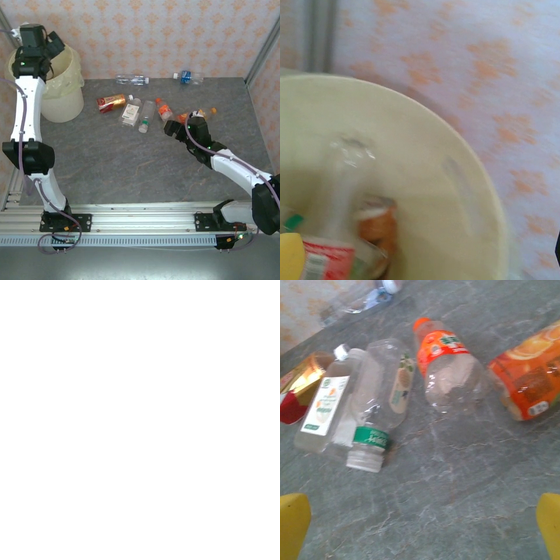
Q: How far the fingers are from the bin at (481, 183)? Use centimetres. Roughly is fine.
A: around 16 cm
